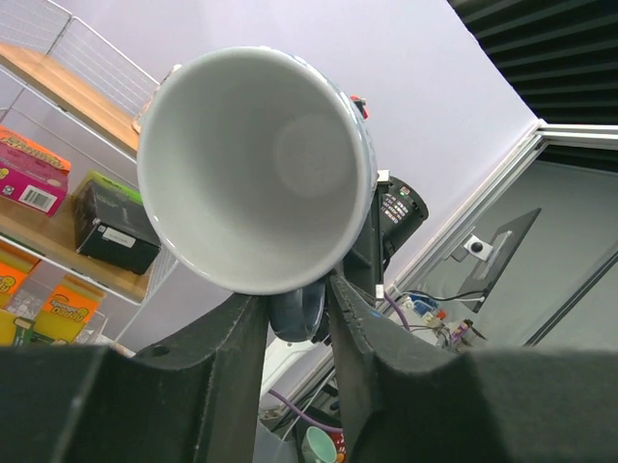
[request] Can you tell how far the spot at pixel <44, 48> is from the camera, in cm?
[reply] 52 cm
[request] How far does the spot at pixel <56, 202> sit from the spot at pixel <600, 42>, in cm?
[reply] 270 cm
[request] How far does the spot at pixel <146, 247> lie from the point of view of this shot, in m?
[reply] 0.53 m
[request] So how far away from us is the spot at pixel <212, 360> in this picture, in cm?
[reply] 7 cm
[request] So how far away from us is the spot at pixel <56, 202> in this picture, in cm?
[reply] 51 cm
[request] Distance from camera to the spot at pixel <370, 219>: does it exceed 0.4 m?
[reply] no
